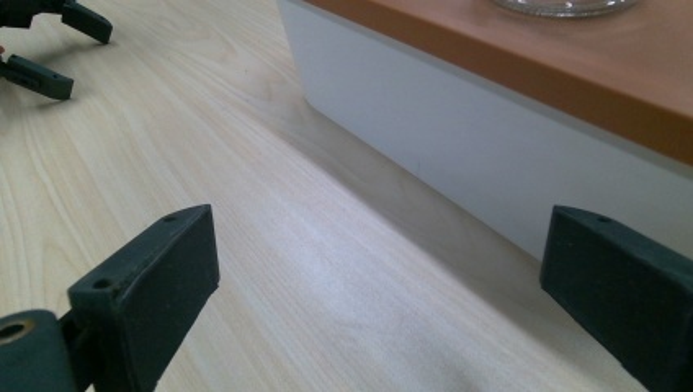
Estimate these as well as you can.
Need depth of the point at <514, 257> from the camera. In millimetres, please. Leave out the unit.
170
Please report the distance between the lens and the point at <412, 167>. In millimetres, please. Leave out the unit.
201
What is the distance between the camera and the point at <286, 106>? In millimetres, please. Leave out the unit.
263
